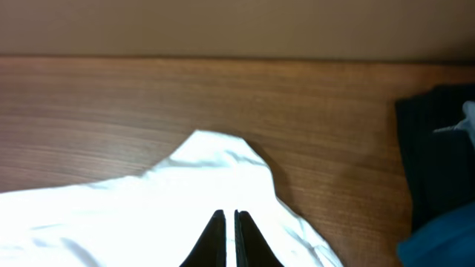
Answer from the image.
Operator: Along the approach direction, how far is the black garment at (438,154) past the fingertips? I need it in centimetres. Roughly is fine. Digits only.
Robot: 10
Operator: Give me the side offset to the black garment at (438,154), measured from the fingertips. I need it in centimetres. Roughly is fine. Digits only. Positive means right.
Robot: 16
